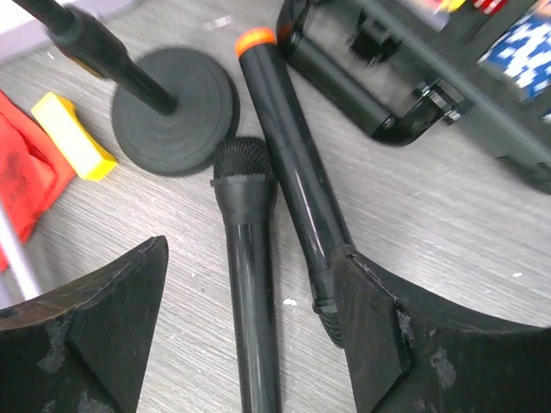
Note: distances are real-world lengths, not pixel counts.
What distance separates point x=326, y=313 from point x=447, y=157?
Estimated: 6.0 in.
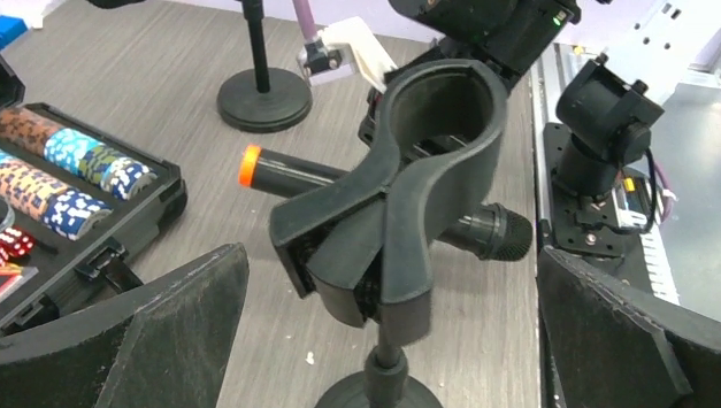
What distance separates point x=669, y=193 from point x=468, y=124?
Estimated: 18.4 in.
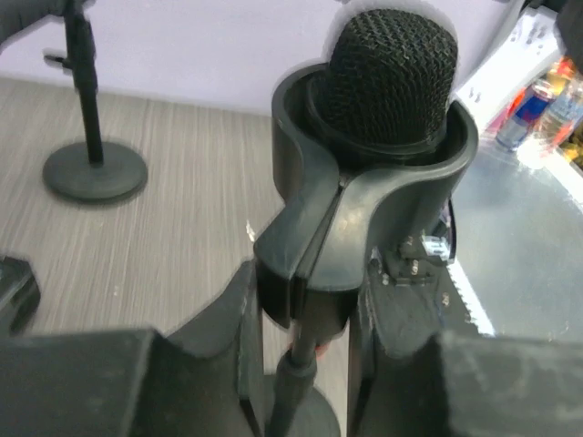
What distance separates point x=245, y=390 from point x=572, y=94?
Estimated: 33.1 in.
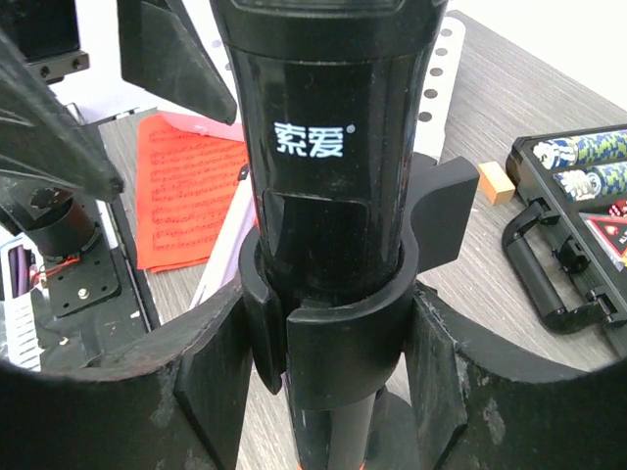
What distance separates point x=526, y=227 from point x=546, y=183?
Estimated: 2.1 in.
